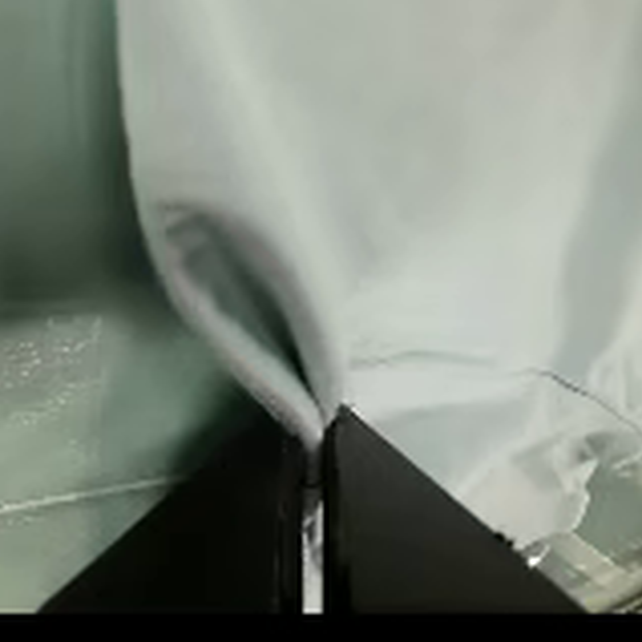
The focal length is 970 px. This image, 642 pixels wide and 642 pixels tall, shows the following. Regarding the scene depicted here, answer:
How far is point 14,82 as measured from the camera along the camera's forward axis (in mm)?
117

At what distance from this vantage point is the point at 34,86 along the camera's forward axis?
11.8 centimetres

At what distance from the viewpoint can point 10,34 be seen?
112 millimetres

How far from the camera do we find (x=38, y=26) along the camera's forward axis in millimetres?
114

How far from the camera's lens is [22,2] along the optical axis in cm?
11.1

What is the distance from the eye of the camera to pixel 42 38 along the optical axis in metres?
0.12

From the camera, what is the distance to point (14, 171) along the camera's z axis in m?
0.12
